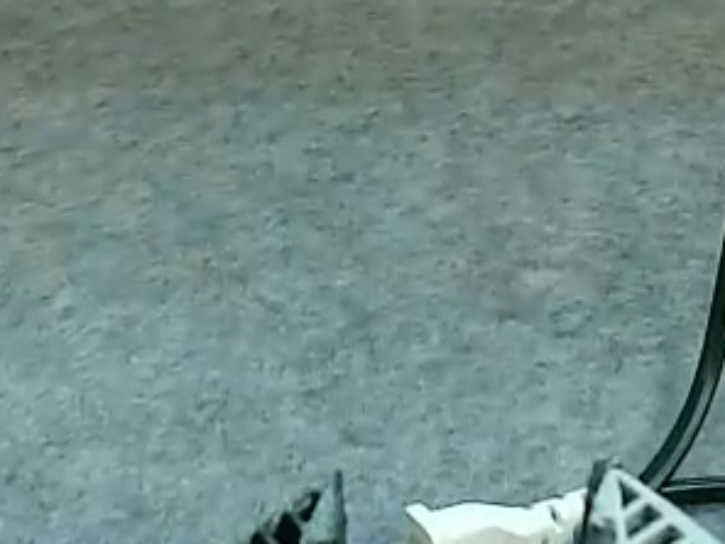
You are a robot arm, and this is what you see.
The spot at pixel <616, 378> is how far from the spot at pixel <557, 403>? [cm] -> It comes to 1.5 centimetres.
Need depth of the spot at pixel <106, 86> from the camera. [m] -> Around 0.382 metres.
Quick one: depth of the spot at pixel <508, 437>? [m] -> It's 0.240 metres away.
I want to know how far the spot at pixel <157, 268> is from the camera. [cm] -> 30.3 centimetres.
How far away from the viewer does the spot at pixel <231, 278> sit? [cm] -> I'd say 29.5 centimetres.
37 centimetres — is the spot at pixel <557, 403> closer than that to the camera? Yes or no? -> Yes
